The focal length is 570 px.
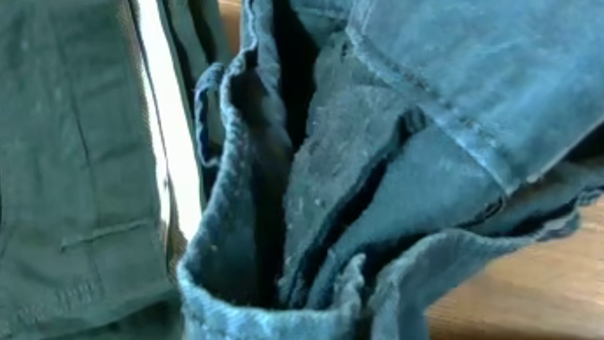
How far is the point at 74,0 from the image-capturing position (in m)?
0.331

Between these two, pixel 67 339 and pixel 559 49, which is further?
pixel 67 339

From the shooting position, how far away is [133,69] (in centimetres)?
33.8

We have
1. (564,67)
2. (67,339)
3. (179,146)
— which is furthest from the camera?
(179,146)

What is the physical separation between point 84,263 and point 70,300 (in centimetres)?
2.0

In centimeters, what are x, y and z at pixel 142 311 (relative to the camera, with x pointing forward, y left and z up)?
(32.7, 9.0, -8.0)

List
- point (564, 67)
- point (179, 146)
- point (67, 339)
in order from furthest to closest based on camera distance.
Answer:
point (179, 146) > point (67, 339) > point (564, 67)

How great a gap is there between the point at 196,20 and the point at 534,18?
280 millimetres

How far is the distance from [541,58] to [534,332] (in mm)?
308

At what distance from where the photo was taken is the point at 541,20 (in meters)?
0.096

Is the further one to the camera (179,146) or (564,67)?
(179,146)

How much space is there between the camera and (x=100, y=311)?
0.299 metres

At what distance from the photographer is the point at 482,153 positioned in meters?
0.101

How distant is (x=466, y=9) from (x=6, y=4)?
315 millimetres

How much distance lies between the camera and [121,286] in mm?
300

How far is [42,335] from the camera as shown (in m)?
0.300

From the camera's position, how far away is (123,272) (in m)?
0.302

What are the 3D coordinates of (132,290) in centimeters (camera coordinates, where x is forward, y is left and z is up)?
(29.8, 8.8, -6.2)

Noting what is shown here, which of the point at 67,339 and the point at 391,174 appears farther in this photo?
the point at 67,339

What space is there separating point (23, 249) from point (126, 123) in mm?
90

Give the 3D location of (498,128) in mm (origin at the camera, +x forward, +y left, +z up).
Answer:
(99, -35, 7)

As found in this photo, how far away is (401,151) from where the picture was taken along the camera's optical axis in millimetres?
109

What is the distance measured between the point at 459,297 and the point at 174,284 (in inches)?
7.13
